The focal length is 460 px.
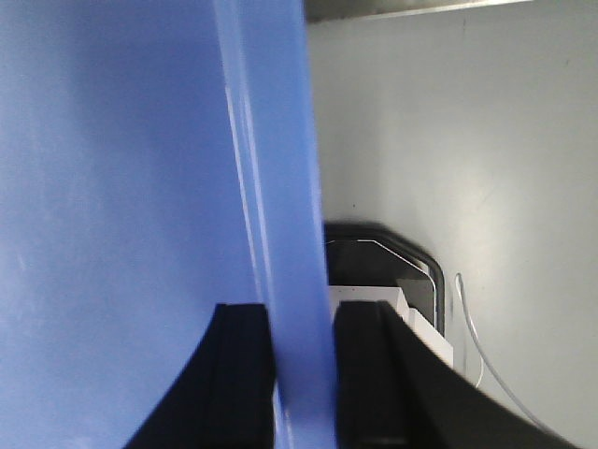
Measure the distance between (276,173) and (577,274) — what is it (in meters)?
1.081

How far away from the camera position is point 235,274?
17.4 centimetres

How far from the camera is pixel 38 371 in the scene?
0.611 ft

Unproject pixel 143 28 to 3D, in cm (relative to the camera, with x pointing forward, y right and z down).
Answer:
(16.1, -5.5, -6.4)

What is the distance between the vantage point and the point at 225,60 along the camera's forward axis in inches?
3.75

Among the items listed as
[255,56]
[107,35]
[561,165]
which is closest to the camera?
[255,56]

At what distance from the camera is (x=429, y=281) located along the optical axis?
1275mm

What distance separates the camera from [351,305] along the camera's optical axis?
0.353 ft

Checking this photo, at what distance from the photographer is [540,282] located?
0.913 meters

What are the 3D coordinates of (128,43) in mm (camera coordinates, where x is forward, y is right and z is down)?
(157, -59, -57)

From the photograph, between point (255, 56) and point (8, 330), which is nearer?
point (255, 56)

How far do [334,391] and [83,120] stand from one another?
12.6 cm

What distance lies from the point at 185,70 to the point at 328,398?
11.7 cm

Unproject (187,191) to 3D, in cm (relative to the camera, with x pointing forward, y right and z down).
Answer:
(16.5, -4.1, -0.7)

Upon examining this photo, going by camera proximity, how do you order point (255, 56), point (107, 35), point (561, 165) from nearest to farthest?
point (255, 56)
point (107, 35)
point (561, 165)

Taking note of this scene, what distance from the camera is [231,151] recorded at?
0.165 meters

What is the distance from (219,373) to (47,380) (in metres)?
0.141

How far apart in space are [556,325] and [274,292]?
41.83 inches

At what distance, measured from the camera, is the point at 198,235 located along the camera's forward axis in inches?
6.65

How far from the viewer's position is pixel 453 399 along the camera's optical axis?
73mm

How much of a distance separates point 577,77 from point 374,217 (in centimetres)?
50.3

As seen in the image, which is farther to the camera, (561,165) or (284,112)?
(561,165)

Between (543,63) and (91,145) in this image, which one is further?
(543,63)
